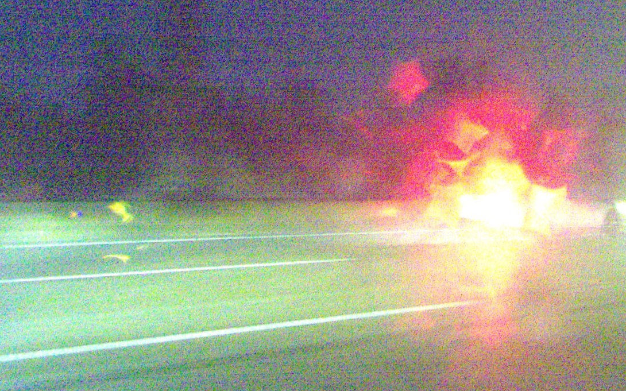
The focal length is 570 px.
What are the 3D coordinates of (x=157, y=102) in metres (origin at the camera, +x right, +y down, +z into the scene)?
(-3.91, -2.30, 15.24)

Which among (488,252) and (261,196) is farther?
(261,196)

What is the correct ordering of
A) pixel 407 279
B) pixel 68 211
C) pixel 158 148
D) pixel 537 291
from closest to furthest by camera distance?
pixel 537 291
pixel 407 279
pixel 68 211
pixel 158 148

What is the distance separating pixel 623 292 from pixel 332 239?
632 cm

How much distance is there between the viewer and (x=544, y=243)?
38.5 feet

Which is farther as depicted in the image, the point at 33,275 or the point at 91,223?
the point at 91,223

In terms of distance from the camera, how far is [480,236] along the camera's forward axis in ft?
41.9

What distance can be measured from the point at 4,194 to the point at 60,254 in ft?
20.7

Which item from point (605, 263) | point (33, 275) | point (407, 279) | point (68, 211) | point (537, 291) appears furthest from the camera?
point (68, 211)

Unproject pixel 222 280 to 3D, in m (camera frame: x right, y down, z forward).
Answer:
(-1.19, 1.10, 8.00)

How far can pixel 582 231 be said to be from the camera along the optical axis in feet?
45.8

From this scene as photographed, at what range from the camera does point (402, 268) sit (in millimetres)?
8842

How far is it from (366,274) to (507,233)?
6.16 metres

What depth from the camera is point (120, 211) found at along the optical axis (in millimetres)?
13509

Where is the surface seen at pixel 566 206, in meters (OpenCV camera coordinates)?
(6.53, 0.29, 13.82)

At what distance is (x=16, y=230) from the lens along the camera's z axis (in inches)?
499

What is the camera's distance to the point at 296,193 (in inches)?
709

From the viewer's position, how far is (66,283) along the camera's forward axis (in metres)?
7.93

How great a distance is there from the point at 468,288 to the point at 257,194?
36.4ft

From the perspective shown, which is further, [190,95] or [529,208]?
[190,95]

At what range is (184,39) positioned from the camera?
15.2m

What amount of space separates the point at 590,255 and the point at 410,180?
4.80 meters

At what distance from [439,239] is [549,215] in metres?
3.52
